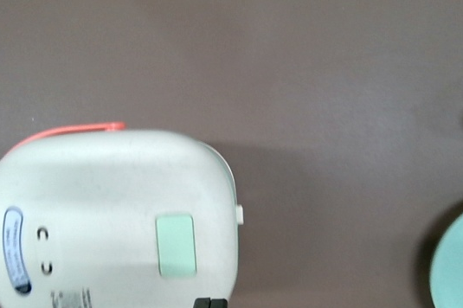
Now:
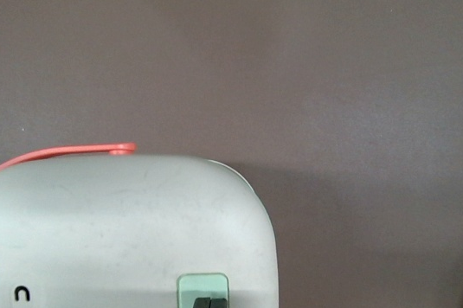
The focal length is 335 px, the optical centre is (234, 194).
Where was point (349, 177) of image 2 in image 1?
[311, 152]
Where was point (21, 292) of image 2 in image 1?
[41, 232]
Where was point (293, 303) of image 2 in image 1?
[268, 262]
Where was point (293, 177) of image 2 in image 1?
[264, 154]
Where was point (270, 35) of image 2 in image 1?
[240, 32]
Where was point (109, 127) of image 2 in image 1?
[106, 115]
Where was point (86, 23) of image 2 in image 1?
[84, 26]
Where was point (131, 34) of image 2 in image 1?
[122, 34]
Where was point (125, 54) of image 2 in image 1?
[117, 51]
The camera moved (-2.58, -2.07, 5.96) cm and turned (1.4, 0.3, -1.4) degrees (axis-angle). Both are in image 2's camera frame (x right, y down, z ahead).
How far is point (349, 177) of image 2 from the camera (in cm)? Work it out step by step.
Same point in image 1: (311, 152)
Lens distortion: small
Without the rotation = (311, 152) rotated by (-1.4, -0.3, 1.4) degrees = (310, 162)
Parallax in x = 310 - 349 = -39 px
Pixels from centre = 310 - 234 = 76 px
Depth = (focal length * move right - pixels from centre * move ahead) / parallax = (335 * (-2.58) - 76 * 5.96) / (-39) = (-864.3 - 452.96) / (-39) = -1317.26 / (-39) = 33.8 cm
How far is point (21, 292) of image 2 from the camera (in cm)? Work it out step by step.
Same point in image 1: (41, 232)
Lens distortion: small
Without the rotation = (41, 232) rotated by (-1.4, -0.3, 1.4) degrees = (37, 236)
Parallax in y = 236 - 292 = -56 px
Pixels from centre = 236 - 194 = 42 px
Depth = (focal length * move down - pixels from centre * move ahead) / parallax = (335 * (-2.07) - 42 * 5.96) / (-56) = (-693.45 - 250.32) / (-56) = -943.77 / (-56) = 16.9 cm
